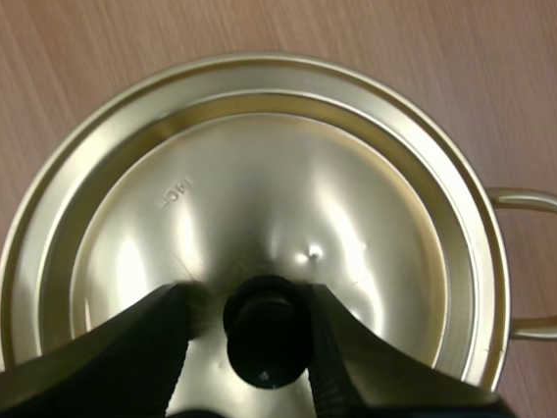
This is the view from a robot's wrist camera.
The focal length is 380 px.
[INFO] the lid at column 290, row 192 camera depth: 13.5 centimeters
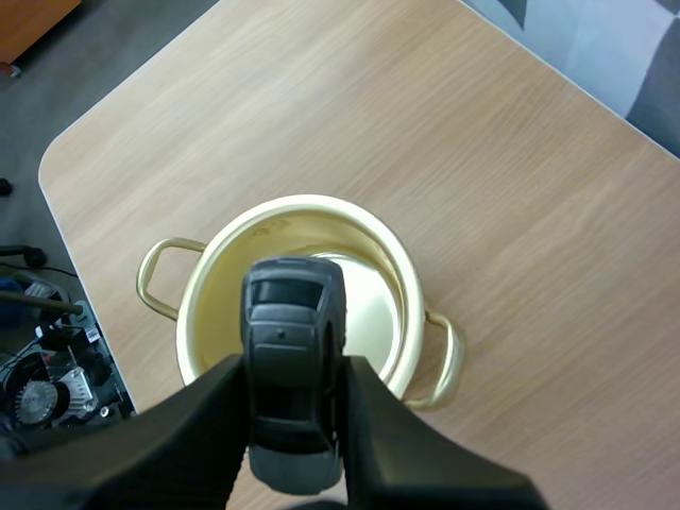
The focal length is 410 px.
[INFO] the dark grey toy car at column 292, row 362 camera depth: 10.2 centimeters
